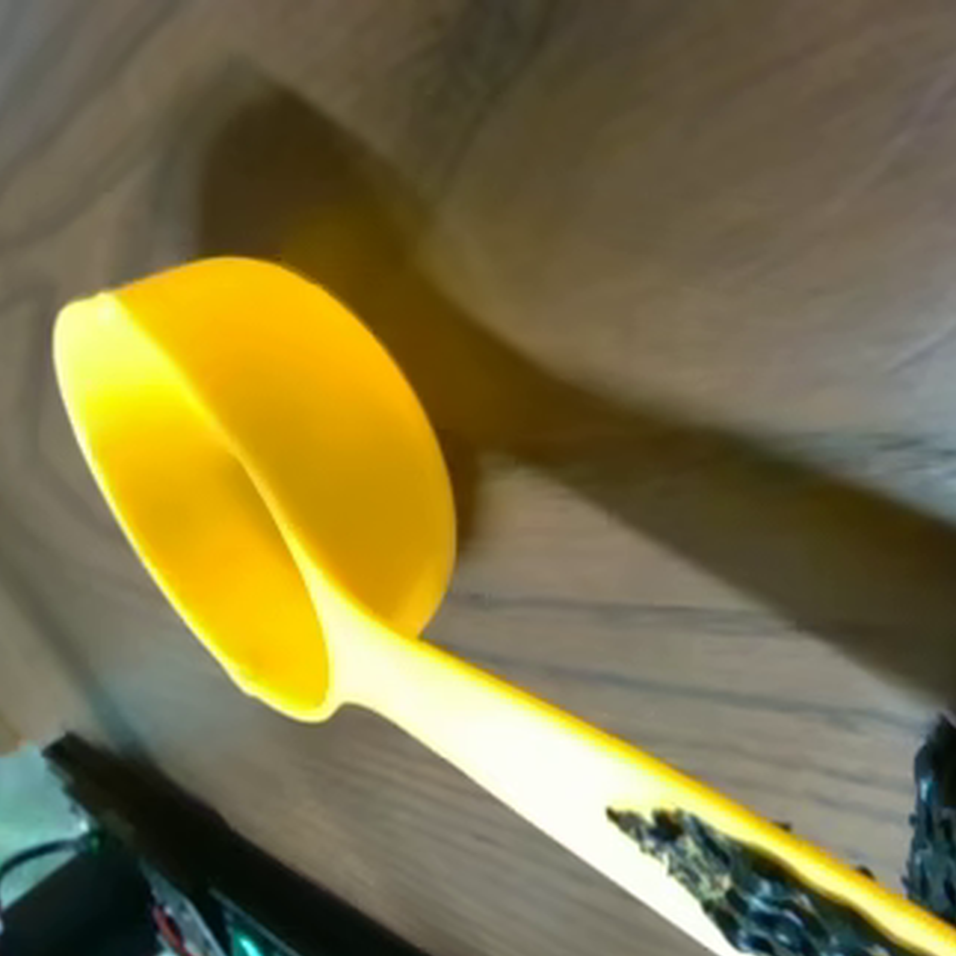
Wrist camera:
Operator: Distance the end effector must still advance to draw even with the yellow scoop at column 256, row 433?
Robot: 0.029 meters
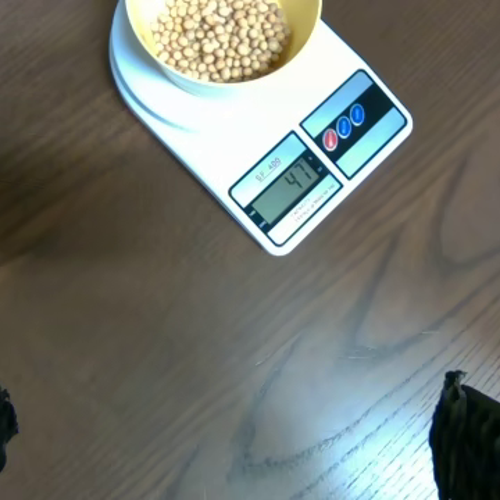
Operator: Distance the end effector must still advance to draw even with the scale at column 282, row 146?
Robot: 0.256 meters
